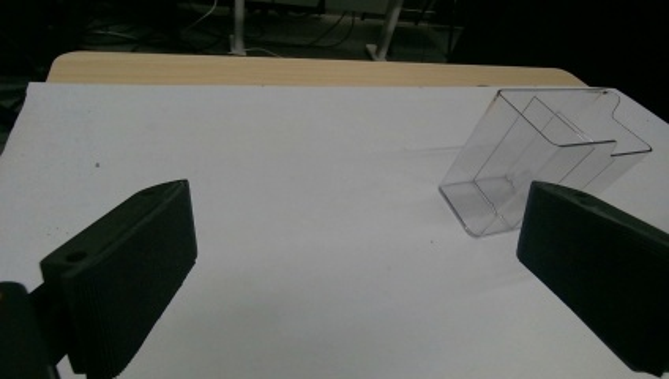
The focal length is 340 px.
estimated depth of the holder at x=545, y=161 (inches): 8.6
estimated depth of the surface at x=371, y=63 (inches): 19.3
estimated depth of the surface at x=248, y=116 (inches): 12.9
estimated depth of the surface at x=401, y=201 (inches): 11.5
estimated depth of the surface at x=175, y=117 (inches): 12.0
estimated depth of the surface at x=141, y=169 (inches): 10.2
